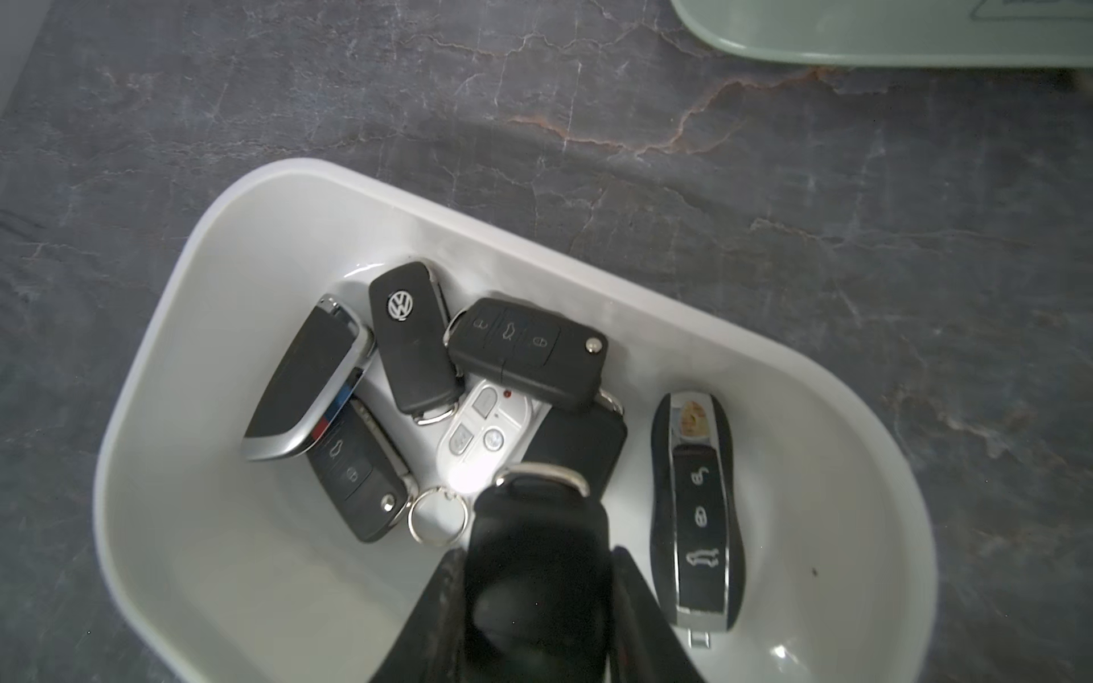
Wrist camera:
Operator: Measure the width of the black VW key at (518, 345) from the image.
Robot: Around 33 mm
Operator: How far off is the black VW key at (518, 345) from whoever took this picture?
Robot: Around 156 mm
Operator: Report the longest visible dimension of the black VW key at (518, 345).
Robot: Around 65 mm
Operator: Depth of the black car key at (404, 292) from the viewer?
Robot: Around 175 mm
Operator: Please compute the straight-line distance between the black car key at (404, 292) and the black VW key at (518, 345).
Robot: Around 60 mm
